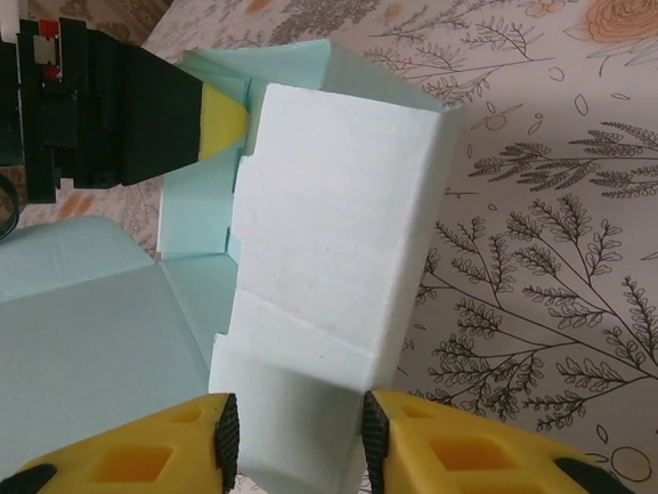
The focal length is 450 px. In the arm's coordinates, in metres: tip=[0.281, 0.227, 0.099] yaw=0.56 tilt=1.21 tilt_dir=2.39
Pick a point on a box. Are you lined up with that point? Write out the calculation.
Box: pixel (326, 243)
Spot straight below the gripper: (313, 418)
Gap right in the picture ≈ 0.017 m
Gap up in the picture ≈ 0.027 m
Picture right, in the arm's axes = (cos(yaw), sin(yaw)) = (cos(0.56), sin(0.56)) = (0.847, 0.531)
Picture up, in the arm's axes = (-sin(yaw), cos(yaw)) = (-0.531, 0.847)
Move = gap right × picture right + gap up × picture up = 0.017 × (0.847, 0.531) + 0.027 × (-0.531, 0.847) = (0.000, 0.032) m
New position = tip + move = (0.281, 0.227) + (0.000, 0.032) = (0.281, 0.259) m
Length of the move = √(0.000² + 0.032²) = 0.032 m
Lined up (within 0.02 m)? 0.032 ≥ 0.02, so no
